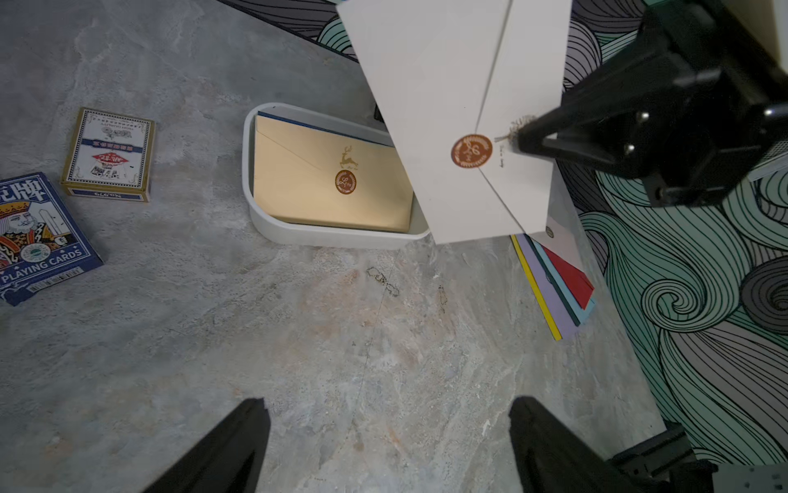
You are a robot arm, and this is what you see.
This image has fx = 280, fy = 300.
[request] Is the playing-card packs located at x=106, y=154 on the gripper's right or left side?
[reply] Left
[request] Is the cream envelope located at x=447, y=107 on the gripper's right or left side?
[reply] Right
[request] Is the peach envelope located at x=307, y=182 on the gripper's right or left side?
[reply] Left
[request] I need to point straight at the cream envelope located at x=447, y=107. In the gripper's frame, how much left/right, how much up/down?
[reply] Right: 4 centimeters and up: 9 centimeters
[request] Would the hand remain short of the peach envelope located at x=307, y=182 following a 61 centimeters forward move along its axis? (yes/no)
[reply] No
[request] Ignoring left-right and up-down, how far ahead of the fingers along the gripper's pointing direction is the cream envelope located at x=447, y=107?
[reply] 15 centimeters
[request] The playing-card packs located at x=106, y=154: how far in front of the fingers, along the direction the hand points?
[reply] 23 centimeters
